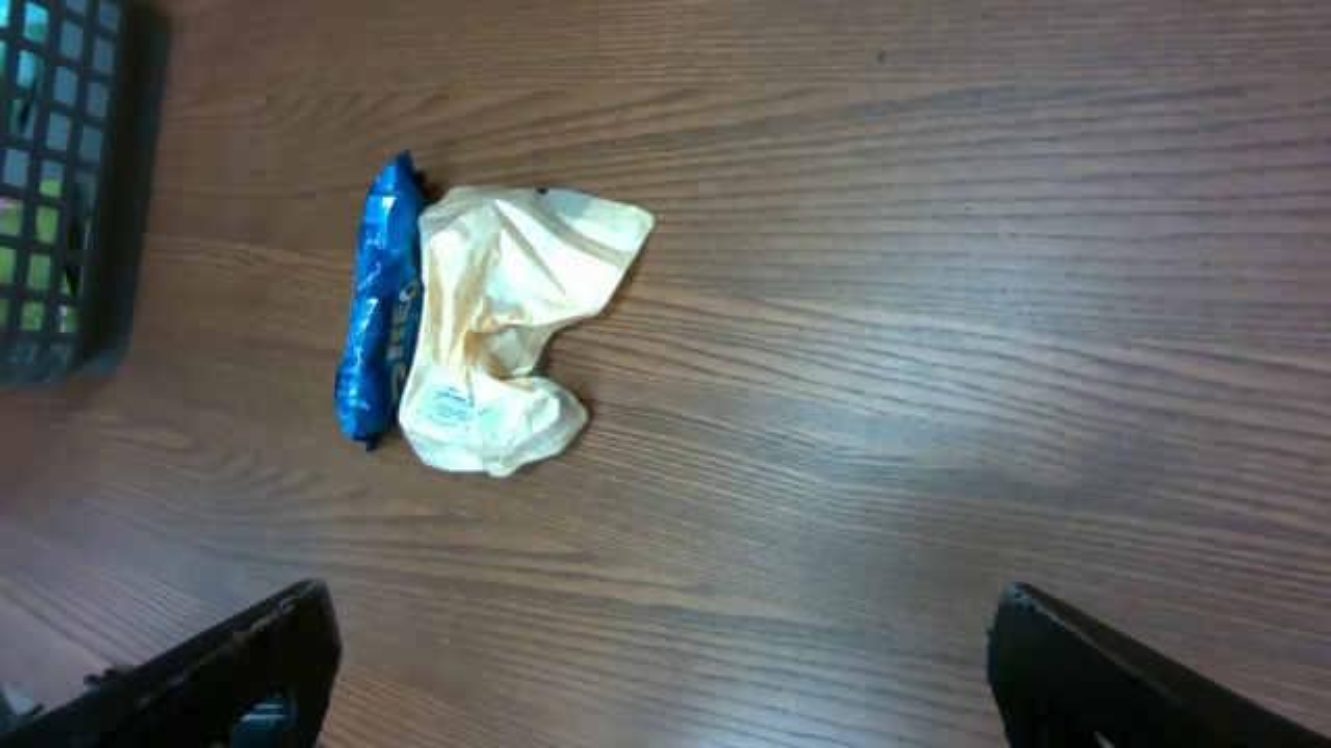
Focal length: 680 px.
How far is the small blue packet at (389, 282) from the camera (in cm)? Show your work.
Physical size ≈ 18.8 cm
Opposite edges: (363, 440), (410, 155)
Apparent size = √((410 − 363)² + (440 − 155)²) = 289 px
Distance from the camera = focal length × physical size ÷ apparent size = 680 × 18.8 ÷ 289 = 44.2 cm
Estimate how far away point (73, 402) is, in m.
0.609
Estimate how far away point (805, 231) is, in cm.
36.8
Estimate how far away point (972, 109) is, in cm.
34.1
